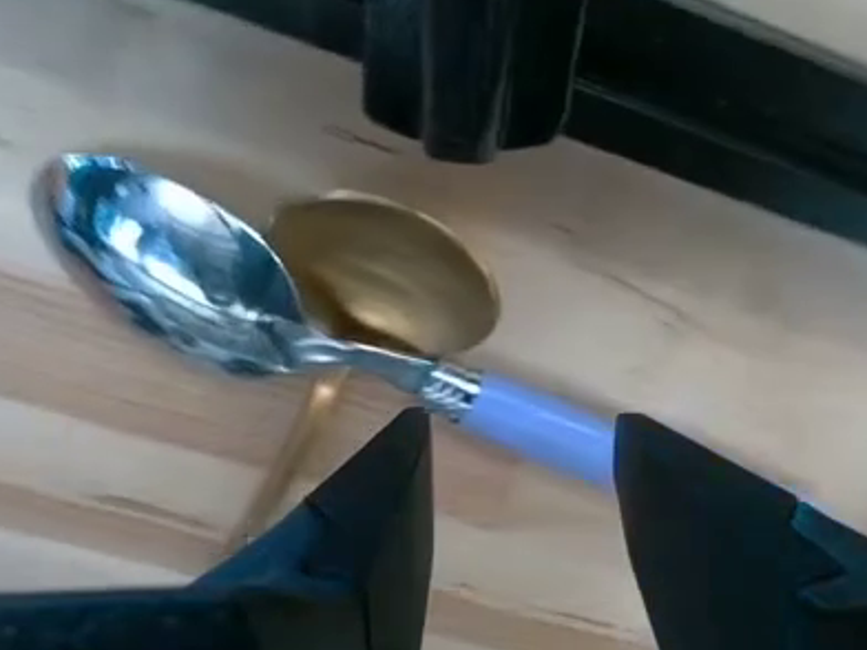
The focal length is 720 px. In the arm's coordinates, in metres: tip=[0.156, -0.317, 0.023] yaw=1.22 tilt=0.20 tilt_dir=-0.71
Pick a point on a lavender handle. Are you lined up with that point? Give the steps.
Lavender handle: at (520, 416)
Spot straight below the gripper: (542, 328)
Offset right in the picture ≈ -0.003 m
Offset up in the picture ≈ -0.017 m
Picture right, in the arm's axes = (cos(yaw), sin(yaw)) = (cos(1.22), sin(1.22)) = (0.344, 0.939)
Picture up, in the arm's axes = (-sin(yaw), cos(yaw)) = (-0.939, 0.344)
Move = offset right × picture right + offset up × picture up = -0.003 × (0.344, 0.939) + (-0.017) × (-0.939, 0.344) = (0.015, -0.009) m
New position = tip + move = (0.156, -0.317) + (0.015, -0.009) = (0.171, -0.326) m
Length of the move = √(0.015² + (-0.009)²) = 0.017 m
Lined up (within 0.02 m)? 0.017 < 0.02, so yes
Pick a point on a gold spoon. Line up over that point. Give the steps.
Gold spoon: at (399, 292)
Spot straight below the gripper: (542, 328)
Offset right in the picture ≈ -0.025 m
Offset up in the picture ≈ 0.011 m
Picture right, in the arm's axes = (cos(yaw), sin(yaw)) = (cos(1.22), sin(1.22)) = (0.344, 0.939)
Picture up, in the arm's axes = (-sin(yaw), cos(yaw)) = (-0.939, 0.344)
Move = offset right × picture right + offset up × picture up = -0.025 × (0.344, 0.939) + 0.011 × (-0.939, 0.344) = (-0.019, -0.020) m
New position = tip + move = (0.156, -0.317) + (-0.019, -0.020) = (0.137, -0.337) m
Length of the move = √((-0.019)² + (-0.020)²) = 0.028 m
Lined up before moving (within 0.02 m)? 0.028 ≥ 0.02, so no
